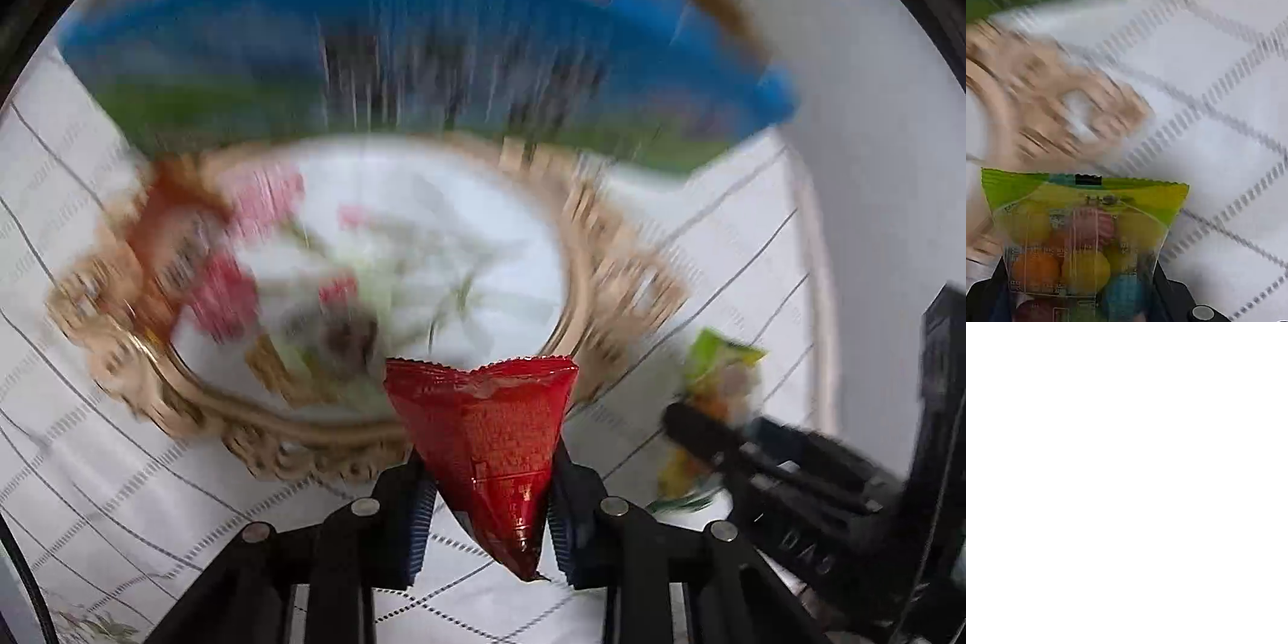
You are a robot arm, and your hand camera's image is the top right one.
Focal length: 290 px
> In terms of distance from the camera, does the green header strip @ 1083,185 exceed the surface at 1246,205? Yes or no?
No.
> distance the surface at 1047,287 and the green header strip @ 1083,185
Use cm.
3.6
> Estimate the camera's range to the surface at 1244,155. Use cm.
17.0
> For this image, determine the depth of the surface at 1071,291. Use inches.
3.3
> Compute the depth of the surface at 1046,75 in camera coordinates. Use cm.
18.0
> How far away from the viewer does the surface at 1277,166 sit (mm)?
167
